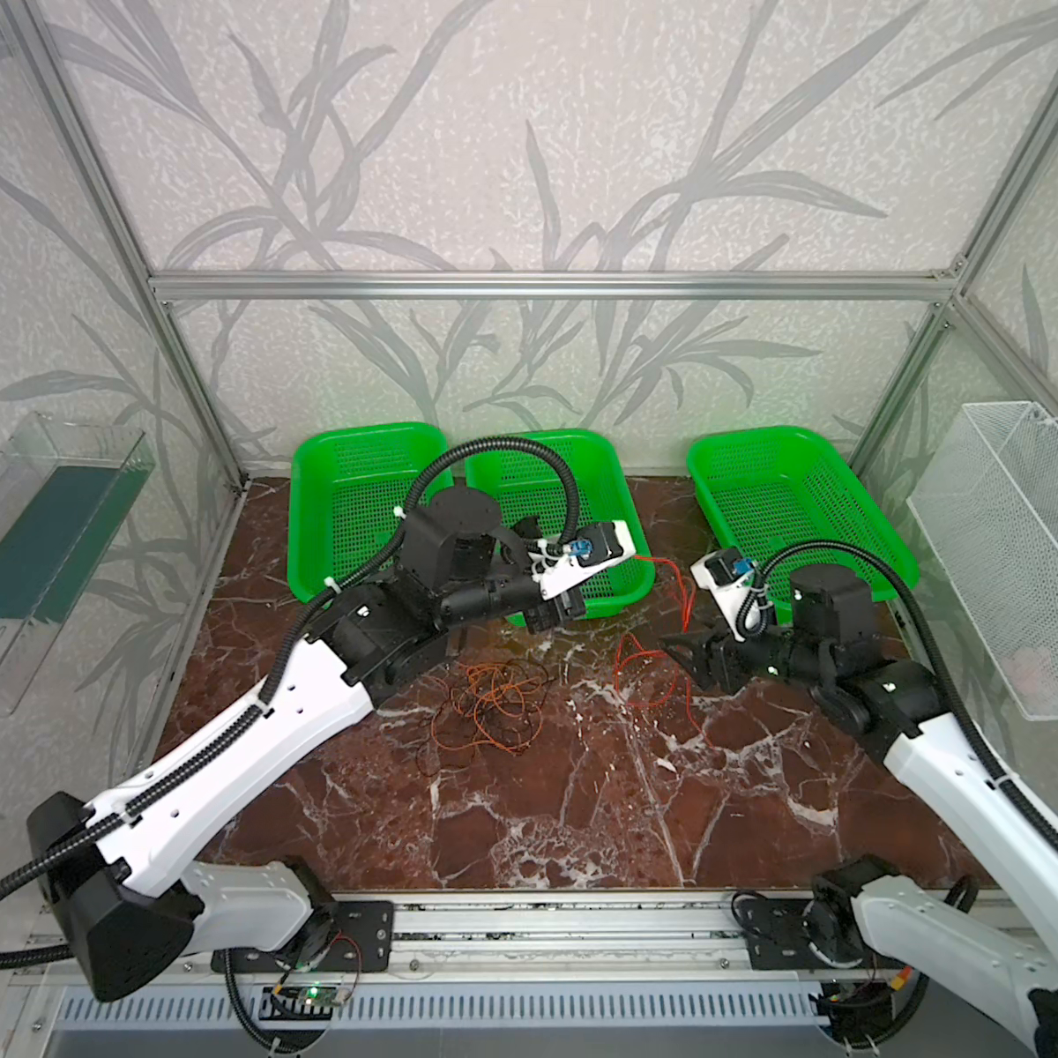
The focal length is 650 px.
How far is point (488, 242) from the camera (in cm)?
93.8
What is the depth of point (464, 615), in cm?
53.8
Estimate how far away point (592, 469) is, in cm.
118.8
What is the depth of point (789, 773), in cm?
88.2
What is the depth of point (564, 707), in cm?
93.9
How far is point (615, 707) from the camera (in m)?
0.940
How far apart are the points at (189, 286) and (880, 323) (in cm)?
107.5
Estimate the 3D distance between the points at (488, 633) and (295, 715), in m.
0.585
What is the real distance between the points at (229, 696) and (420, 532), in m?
0.638
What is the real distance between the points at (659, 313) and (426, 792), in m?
0.794
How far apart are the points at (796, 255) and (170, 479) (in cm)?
104.5
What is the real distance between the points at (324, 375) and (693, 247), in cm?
62.8
